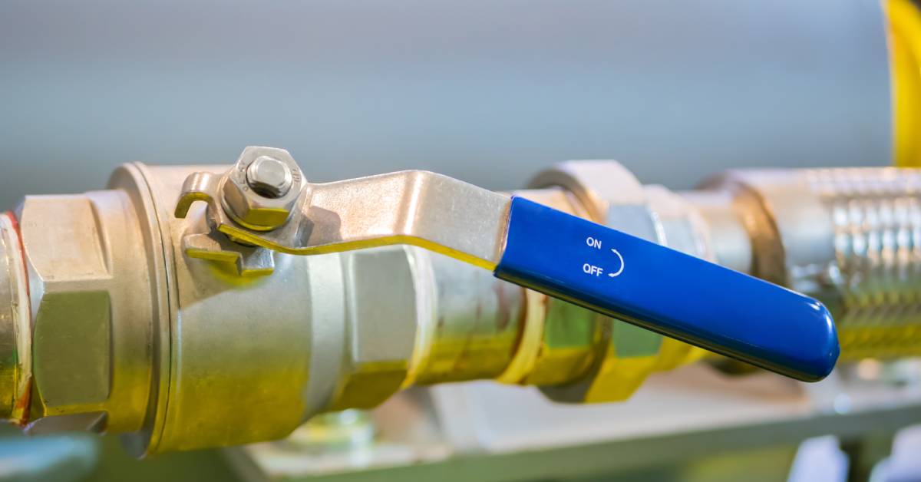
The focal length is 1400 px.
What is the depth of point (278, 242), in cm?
32.3
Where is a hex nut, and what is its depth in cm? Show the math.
Location: (66, 307)
Opposite edges: (61, 196), (74, 414)
Size in pixels = √((74 - 61)² + (414 - 196)²) = 218 px
True size ≈ 5.0 cm
Depth = focal length × true size / size in pixels = 1400 × 5.0 / 218 = 32.1 cm
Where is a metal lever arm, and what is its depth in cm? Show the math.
Location: (549, 264)
Opposite edges: (189, 176), (834, 333)
Size in pixels = √((834 - 189)² + (333 - 176)²) = 664 px
True size ≈ 15.6 cm
Depth = focal length × true size / size in pixels = 1400 × 15.6 / 664 = 32.9 cm
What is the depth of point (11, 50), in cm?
40.1
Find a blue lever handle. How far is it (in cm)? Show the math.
Location: (668, 292)
Opposite edges: (508, 236), (837, 352)
Size in pixels = √((837 - 508)² + (352 - 236)²) = 349 px
True size ≈ 8.3 cm
Depth = focal length × true size / size in pixels = 1400 × 8.3 / 349 = 33.3 cm
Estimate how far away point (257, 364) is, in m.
0.335
